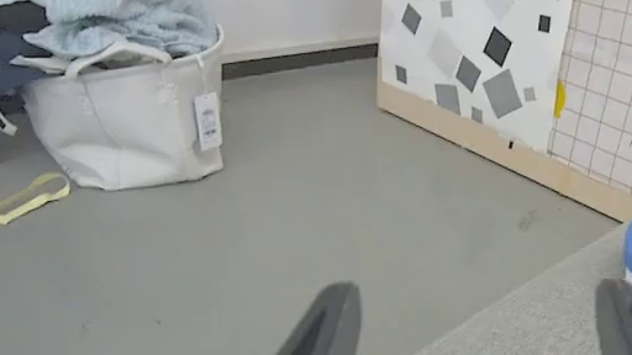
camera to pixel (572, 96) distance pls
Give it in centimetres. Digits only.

112

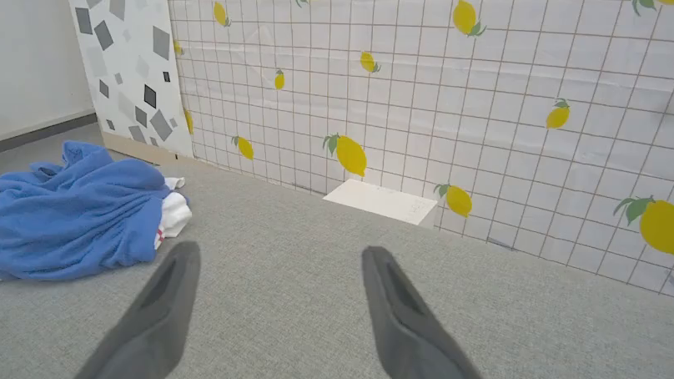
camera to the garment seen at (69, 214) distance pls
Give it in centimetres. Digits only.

30

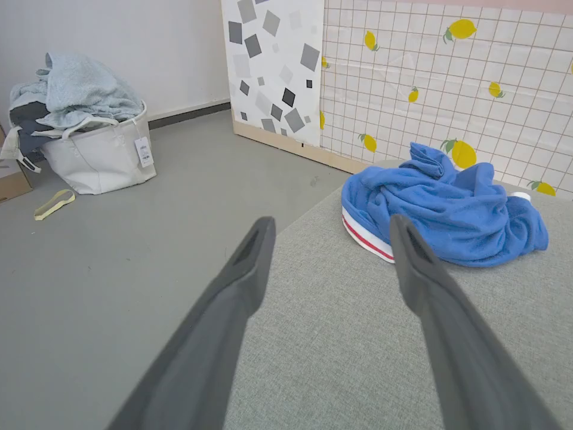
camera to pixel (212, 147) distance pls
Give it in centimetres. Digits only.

147

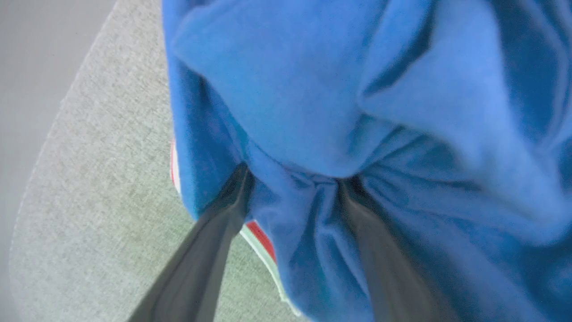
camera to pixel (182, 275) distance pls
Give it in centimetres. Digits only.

6

